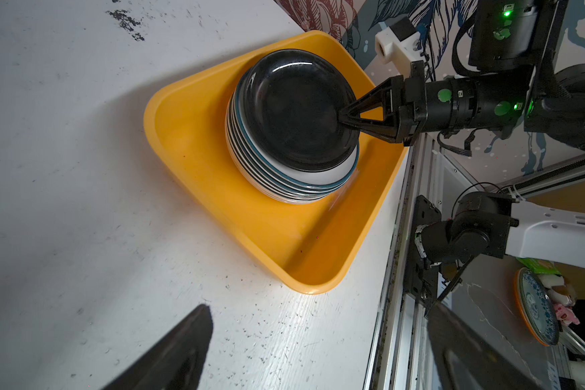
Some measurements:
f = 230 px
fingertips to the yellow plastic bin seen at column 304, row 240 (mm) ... 216
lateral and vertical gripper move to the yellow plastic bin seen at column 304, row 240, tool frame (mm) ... 18 left, 114 down
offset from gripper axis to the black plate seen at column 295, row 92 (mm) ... 28 left, 55 up
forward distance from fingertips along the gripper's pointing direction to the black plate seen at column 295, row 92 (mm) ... 258
